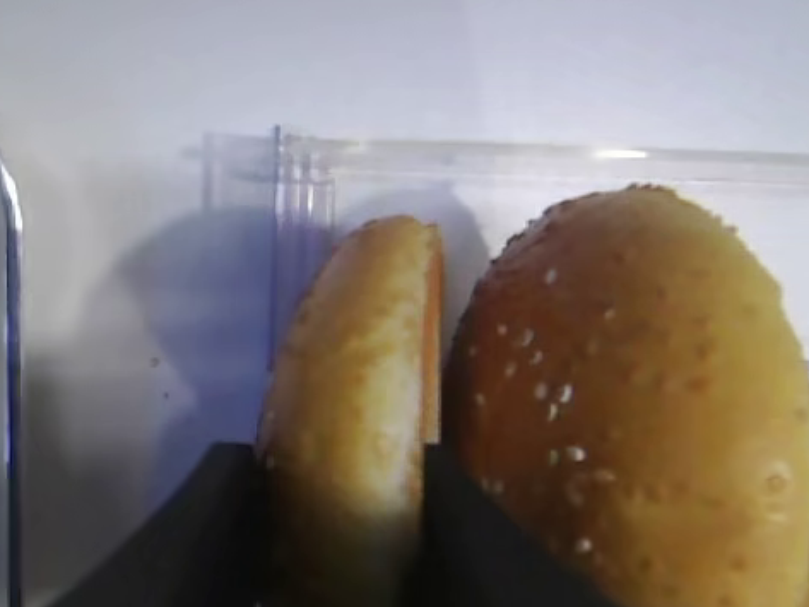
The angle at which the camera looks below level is 77°.
